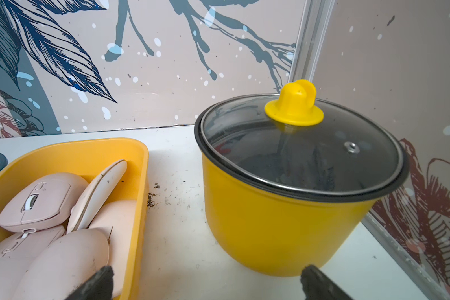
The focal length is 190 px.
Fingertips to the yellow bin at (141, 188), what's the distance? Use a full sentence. The distance from the fingertips to the yellow bin at (141, 188) is 126 mm.
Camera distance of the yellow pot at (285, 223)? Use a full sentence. The z-distance from the camera to the yellow pot at (285, 223) is 134 mm.
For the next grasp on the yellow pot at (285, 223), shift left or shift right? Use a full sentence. Horizontally, the yellow pot at (285, 223) is offset from the gripper to the right.
